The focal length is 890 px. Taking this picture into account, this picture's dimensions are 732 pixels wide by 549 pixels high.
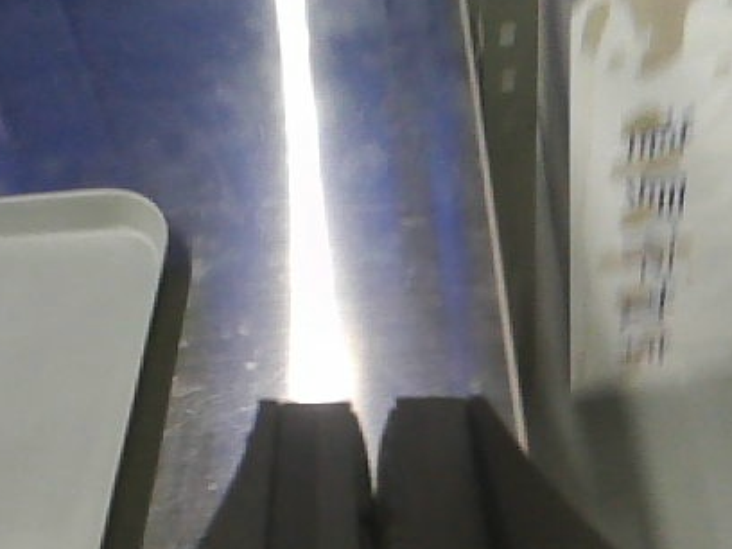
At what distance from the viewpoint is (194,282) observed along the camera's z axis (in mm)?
354

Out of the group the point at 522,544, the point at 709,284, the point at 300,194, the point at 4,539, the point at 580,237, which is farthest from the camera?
the point at 709,284

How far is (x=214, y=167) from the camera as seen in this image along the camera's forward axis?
39.3 centimetres

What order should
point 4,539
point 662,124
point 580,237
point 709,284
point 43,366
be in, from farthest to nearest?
point 709,284 > point 580,237 > point 662,124 > point 43,366 > point 4,539

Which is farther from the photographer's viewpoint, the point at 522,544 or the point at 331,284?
the point at 331,284

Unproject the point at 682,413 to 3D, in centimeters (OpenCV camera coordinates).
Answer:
(39.6, 17.3, 112.9)

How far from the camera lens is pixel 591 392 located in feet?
3.848

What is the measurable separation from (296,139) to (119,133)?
0.288ft

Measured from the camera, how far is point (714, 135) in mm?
843

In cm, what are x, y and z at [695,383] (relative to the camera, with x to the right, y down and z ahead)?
(42.1, 13.8, 115.3)

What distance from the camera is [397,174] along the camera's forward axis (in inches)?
14.74

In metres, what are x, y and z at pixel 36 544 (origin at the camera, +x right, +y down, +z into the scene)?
(-0.106, 0.087, 0.297)

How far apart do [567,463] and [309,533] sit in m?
1.080

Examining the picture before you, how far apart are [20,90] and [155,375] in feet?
0.673

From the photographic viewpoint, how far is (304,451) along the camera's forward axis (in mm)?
101

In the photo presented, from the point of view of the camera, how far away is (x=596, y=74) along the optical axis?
2.568ft

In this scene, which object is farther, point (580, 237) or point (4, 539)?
point (580, 237)

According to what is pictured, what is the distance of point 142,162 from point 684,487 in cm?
87.3

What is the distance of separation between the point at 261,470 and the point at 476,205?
0.886 ft

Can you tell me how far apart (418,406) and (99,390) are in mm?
244

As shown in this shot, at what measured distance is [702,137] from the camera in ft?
2.767

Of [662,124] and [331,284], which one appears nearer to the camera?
[331,284]

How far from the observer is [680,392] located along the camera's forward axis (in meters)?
1.150
